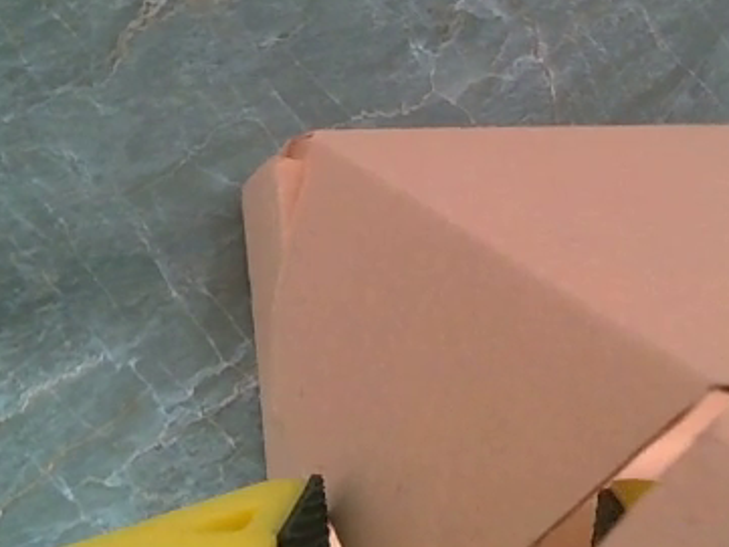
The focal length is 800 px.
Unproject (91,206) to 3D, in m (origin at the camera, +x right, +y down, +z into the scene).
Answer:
(-0.055, -0.014, 0.167)

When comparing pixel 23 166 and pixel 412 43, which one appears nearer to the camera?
pixel 23 166

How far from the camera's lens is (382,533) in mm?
98

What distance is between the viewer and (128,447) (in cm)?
16.8

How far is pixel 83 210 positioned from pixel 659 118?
5.87 inches

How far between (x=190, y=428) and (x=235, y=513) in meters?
0.09

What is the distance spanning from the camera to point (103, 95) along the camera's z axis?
16.8 cm

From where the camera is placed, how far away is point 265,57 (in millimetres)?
179

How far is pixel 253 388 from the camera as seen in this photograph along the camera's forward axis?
176 millimetres

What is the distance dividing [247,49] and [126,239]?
4.9 centimetres

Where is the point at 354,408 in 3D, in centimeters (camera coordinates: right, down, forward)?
(-0.1, 1.7, 10.5)

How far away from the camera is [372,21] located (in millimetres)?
187

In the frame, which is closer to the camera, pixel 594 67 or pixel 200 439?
pixel 200 439

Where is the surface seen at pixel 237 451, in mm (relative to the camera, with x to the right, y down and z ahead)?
(-26, 37, 174)

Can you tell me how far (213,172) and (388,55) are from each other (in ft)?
0.17

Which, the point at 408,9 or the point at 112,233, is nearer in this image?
the point at 112,233

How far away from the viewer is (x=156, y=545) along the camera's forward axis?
0.249 feet

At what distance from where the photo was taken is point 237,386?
0.17 m

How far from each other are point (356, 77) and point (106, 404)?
0.09 metres

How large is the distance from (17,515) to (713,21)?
8.46 inches

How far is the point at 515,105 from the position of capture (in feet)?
0.65
